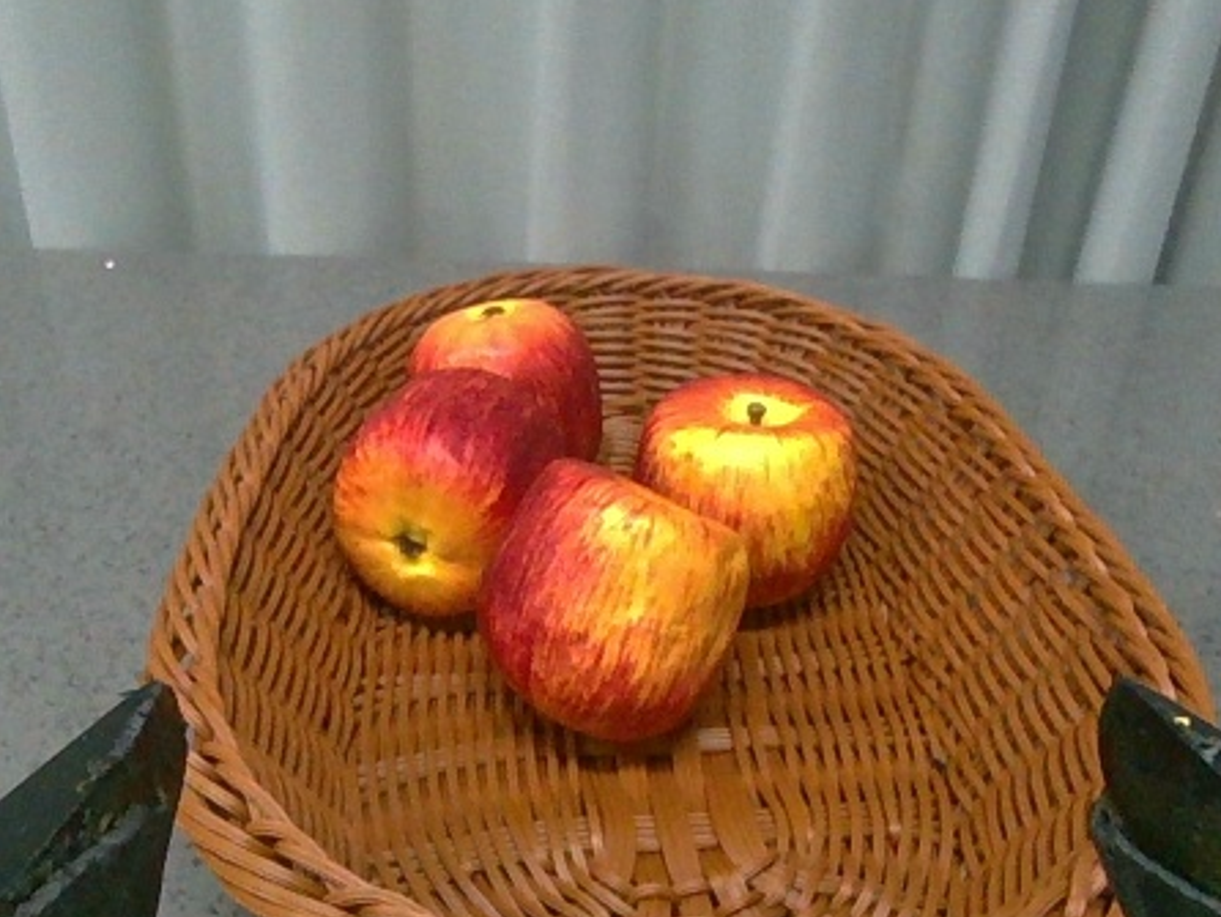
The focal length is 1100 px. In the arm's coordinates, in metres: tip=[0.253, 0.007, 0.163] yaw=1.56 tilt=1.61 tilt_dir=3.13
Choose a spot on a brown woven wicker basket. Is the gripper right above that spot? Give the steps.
Brown woven wicker basket: at (847, 885)
Where the gripper would land: below the image
Gap right in the image ≈ 0.069 m
Gap up in the image ≈ 0.099 m
Image right, in the arm's axes = (cos(yaw), sin(yaw)) = (cos(1.56), sin(1.56)) = (0.011, 1.000)
Image up, in the arm's axes = (-sin(yaw), cos(yaw)) = (-1.000, 0.011)
Move = gap right × image right + gap up × image up = 0.069 × (0.011, 1.000) + 0.099 × (-1.000, 0.011) = (-0.098, 0.070) m
New position = tip + move = (0.253, 0.007) + (-0.098, 0.070) = (0.155, 0.077) m
Distance to move = √((-0.098)² + 0.070²) = 0.120 m
Lined up (within 0.02 m)? 0.120 ≥ 0.02, so no
